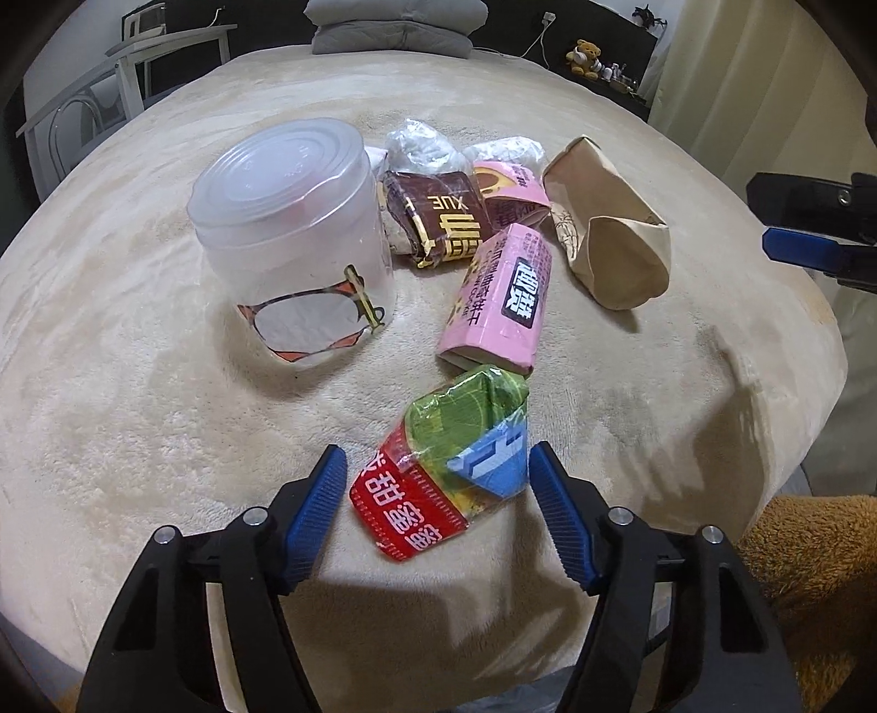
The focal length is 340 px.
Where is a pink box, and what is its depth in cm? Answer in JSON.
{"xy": [494, 323], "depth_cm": 11.6}
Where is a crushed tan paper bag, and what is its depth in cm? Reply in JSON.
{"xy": [616, 241], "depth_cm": 13.9}
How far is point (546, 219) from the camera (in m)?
0.19
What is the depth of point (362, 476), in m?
0.10
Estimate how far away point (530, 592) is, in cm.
10.7
